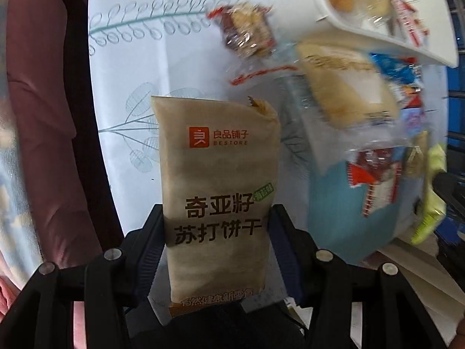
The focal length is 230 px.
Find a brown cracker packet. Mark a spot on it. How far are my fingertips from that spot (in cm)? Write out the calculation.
Where the fingertips would meet: at (214, 212), depth ≈ 13.1 cm
Brown cracker packet: at (217, 148), depth ≈ 10.5 cm
Ahead = object depth - fingertip depth = 10.5 - 13.1 = -2.6 cm
Right of the fingertips ≈ 0.1 cm
Down from the fingertips ≈ -3.6 cm
Total distance = √(ahead² + right² + down²) = √((-2.6)² + 0.1² + (-3.6)²) = 4.4 cm
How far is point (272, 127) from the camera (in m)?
0.11
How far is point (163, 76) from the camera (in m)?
0.19
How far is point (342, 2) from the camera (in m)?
0.18
